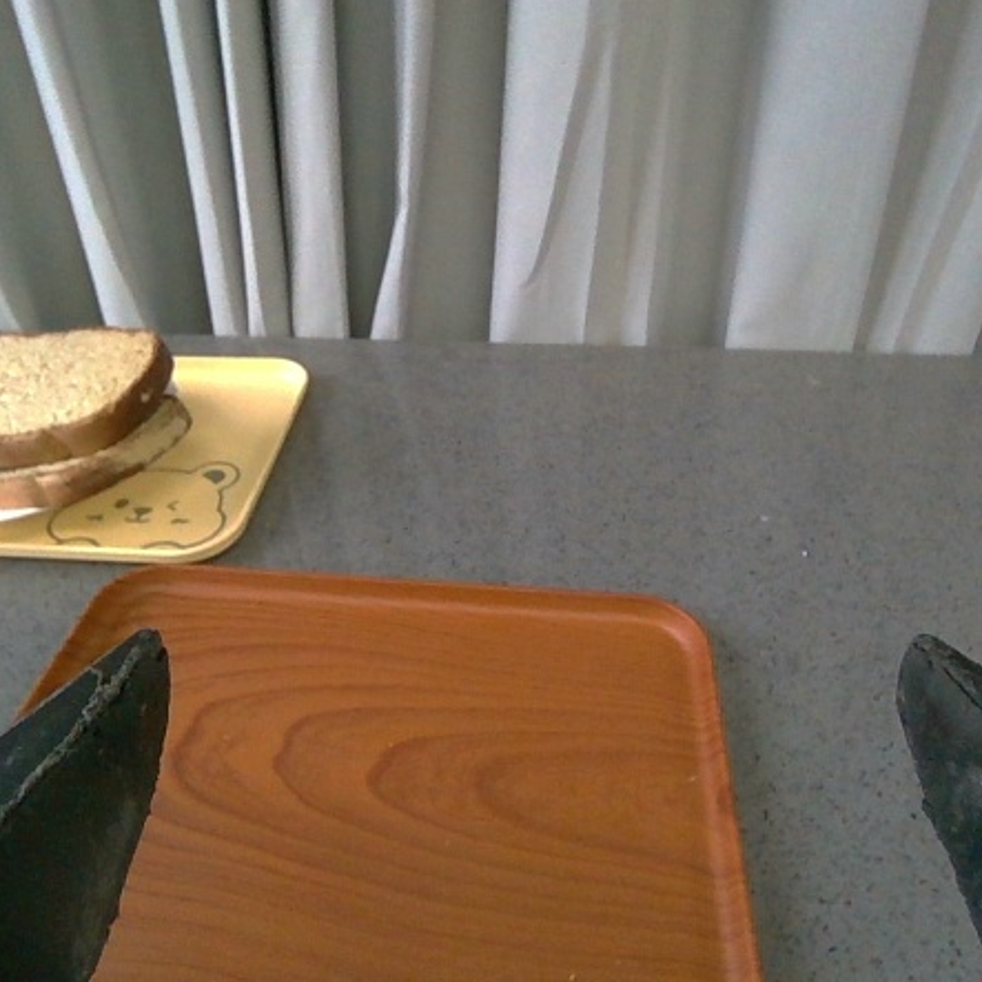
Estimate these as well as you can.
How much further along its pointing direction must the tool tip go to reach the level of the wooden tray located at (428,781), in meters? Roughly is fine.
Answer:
0.17 m.
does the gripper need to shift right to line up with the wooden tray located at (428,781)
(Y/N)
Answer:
N.
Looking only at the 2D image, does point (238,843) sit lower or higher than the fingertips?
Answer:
Lower.
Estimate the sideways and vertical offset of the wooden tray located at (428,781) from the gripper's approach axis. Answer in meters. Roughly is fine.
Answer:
0.02 m left, then 0.23 m down.
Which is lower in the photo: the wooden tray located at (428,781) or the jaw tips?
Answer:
The wooden tray located at (428,781).
